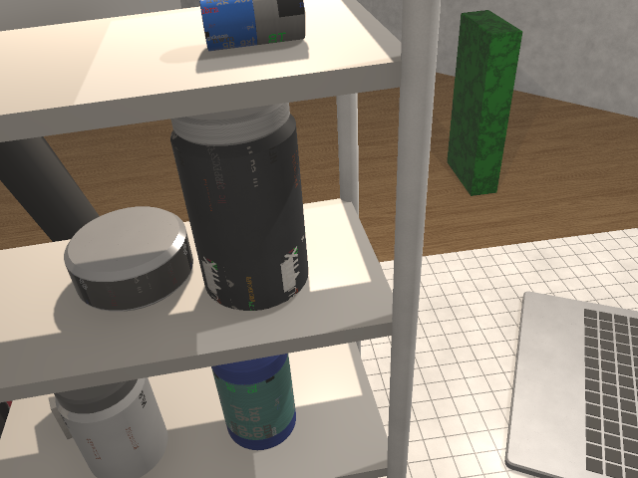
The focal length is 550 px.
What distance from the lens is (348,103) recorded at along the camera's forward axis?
41.0cm

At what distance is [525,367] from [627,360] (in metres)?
0.129

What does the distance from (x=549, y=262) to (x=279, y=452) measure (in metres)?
0.626

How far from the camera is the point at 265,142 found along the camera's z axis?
0.964 feet

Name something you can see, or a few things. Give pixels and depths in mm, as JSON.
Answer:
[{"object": "jar", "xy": [116, 427], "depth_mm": 400}, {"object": "laptop", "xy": [612, 391], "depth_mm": 691}, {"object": "can", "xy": [129, 258], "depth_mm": 358}]

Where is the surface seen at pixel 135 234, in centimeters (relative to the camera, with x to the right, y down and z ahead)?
(-12.9, -0.3, 38.0)

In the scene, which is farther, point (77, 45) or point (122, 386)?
point (122, 386)

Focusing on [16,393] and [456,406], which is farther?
[456,406]

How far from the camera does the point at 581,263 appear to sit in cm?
90.7

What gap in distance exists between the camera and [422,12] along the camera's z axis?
0.231m

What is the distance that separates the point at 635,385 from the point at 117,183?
2508 mm

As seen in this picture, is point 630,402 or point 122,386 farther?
point 630,402

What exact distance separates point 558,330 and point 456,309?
0.141 meters

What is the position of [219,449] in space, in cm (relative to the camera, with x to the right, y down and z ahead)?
(-8.5, 18.0, 46.5)

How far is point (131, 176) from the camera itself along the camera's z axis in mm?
2772

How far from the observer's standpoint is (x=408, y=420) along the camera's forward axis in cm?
40.2

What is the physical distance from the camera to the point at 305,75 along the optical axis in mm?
245

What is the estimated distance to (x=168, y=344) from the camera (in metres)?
0.342
